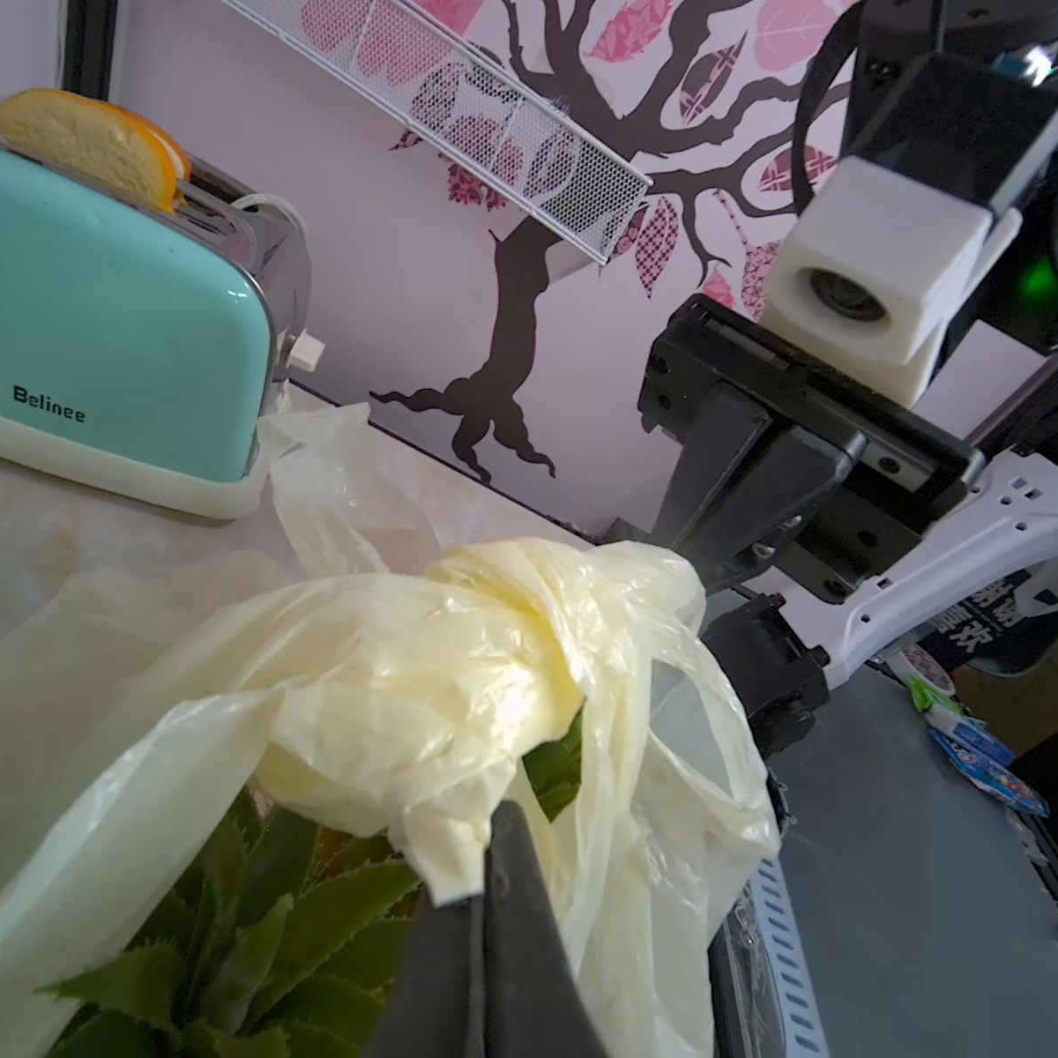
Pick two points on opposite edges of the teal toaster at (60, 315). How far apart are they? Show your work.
Physical span ≈ 18.3 cm
Edges: (18, 462), (98, 185)
Span in pixels = √((98 − 18)² + (462 − 185)²) = 288 px
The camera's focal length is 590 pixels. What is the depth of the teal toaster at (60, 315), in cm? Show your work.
Distance from the camera = focal length × physical span / span in pixels = 590 × 18.3 / 288 = 37.5 cm
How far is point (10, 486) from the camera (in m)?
0.407
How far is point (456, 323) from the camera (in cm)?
68.3
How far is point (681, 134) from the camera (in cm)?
56.2
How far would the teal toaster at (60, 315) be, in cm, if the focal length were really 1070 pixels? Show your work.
Distance from the camera = focal length × physical span / span in pixels = 1070 × 18.3 / 288 = 68.0 cm
